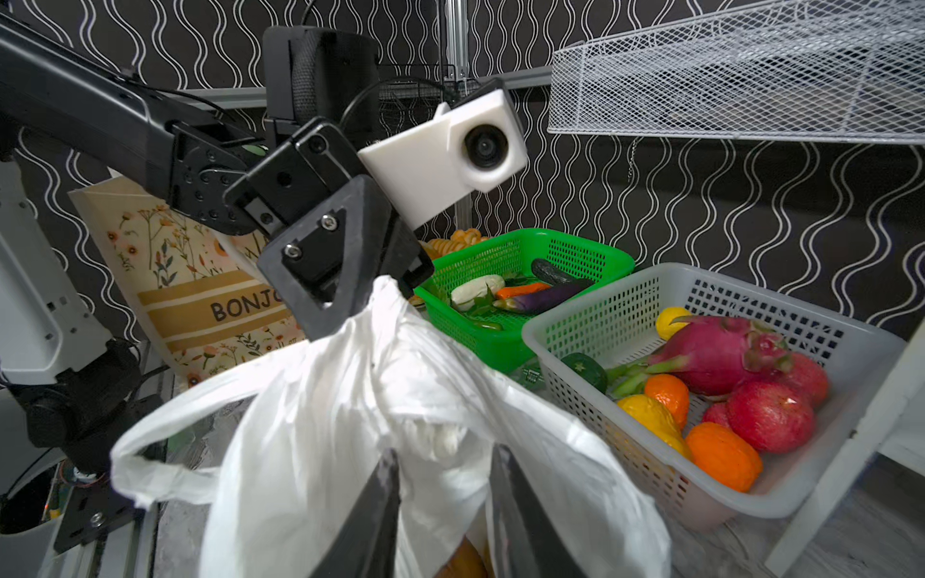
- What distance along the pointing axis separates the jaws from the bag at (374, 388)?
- 0.010 metres
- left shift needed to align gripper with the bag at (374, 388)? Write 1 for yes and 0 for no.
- 1
